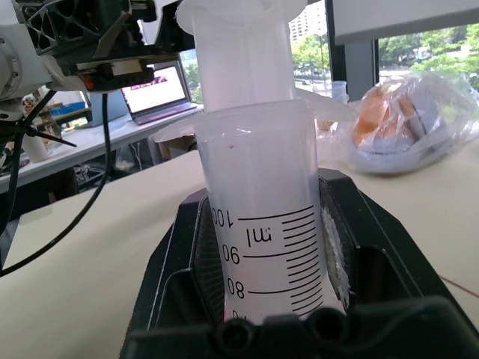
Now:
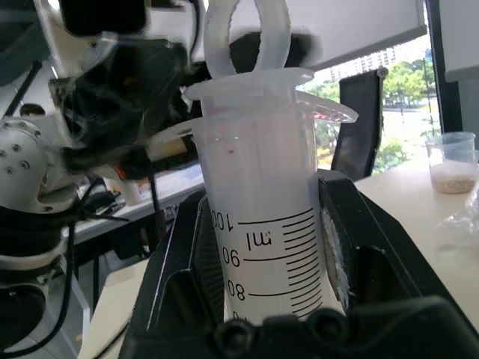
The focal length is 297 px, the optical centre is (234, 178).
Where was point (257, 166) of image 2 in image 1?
moved
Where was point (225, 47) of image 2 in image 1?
out of view
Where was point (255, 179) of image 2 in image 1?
moved
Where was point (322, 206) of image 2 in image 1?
on the gripper
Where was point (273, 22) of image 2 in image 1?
out of view
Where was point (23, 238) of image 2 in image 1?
out of view
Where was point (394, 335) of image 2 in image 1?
on the gripper
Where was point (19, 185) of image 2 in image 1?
out of view
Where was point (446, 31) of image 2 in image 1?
out of view
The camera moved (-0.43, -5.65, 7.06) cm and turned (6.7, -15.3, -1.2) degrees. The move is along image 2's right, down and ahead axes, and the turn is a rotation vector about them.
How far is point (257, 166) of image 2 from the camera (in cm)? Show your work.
In image 1: it moved, so can't triangulate
Depth by eye ≈ 7.6 cm
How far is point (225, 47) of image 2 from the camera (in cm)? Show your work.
In image 1: out of view, so can't triangulate
Depth by eye ≈ 8.1 cm
